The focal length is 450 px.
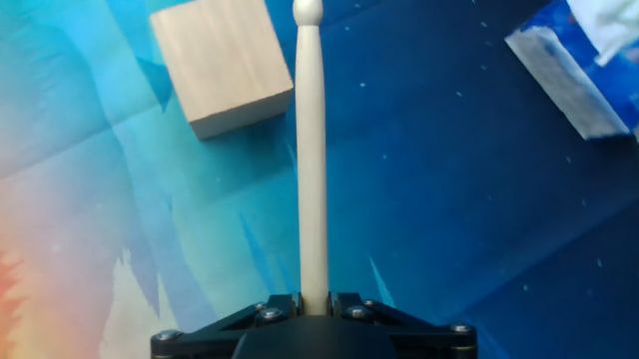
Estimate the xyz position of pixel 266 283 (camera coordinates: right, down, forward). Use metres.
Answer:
(-0.036, 0.068, 0.283)

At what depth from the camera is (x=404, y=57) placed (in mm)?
310

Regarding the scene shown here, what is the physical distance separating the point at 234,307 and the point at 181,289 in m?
0.034

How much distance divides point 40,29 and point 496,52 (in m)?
0.299

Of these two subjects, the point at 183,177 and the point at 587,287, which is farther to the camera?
the point at 587,287

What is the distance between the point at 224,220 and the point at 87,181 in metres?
0.085

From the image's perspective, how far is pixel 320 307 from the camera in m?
0.156

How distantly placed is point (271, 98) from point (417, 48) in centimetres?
12.6

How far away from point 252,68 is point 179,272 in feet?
0.436

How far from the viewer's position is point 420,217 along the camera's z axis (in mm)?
301

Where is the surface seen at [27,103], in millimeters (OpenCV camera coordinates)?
(-178, -44, 274)

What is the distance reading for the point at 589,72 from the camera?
10.98 inches

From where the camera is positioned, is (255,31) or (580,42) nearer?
(255,31)

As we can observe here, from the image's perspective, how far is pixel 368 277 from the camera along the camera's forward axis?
29.2 cm

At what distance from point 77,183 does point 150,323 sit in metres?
0.095

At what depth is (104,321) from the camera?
26.9 centimetres

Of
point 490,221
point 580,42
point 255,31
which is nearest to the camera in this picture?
point 255,31

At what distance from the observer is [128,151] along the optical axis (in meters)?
0.279

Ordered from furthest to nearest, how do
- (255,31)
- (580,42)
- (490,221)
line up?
1. (490,221)
2. (580,42)
3. (255,31)

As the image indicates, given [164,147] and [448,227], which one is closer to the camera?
[164,147]

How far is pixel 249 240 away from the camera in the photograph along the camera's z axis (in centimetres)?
28.4

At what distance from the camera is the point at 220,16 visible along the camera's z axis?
9.28 inches

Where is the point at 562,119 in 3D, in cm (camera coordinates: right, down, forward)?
(17.0, -4.0, 32.1)
